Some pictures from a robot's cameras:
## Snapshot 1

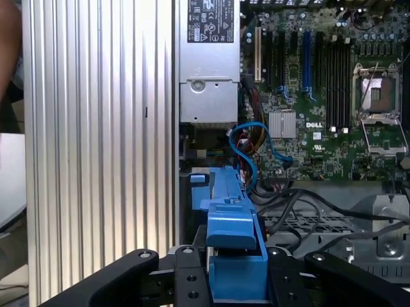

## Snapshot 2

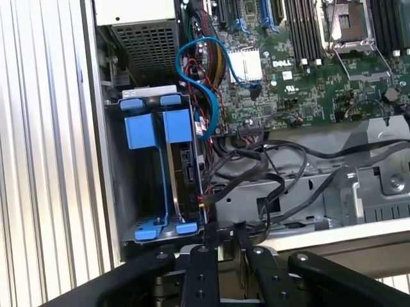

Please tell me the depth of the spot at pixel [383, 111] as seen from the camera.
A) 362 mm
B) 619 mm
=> A)
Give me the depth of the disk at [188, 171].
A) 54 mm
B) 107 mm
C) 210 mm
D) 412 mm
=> C)
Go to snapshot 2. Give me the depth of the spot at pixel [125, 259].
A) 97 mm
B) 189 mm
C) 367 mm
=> B)
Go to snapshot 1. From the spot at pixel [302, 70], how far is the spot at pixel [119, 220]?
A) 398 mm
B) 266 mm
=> A)
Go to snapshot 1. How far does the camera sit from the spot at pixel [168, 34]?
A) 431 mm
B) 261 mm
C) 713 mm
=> A)
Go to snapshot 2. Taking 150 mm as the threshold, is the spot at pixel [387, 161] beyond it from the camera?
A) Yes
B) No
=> A)
